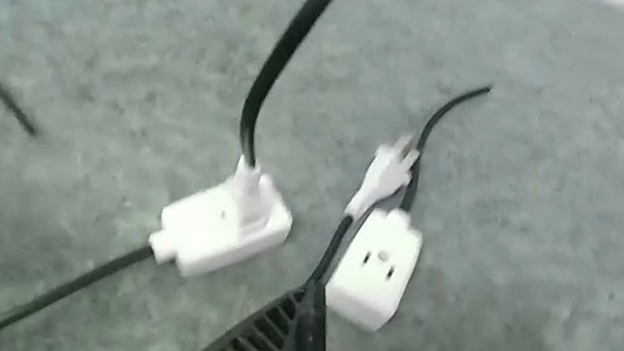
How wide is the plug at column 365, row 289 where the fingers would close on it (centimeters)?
3.0 cm.
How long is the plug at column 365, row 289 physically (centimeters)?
5.9 cm.
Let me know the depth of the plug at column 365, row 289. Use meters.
0.225 m.
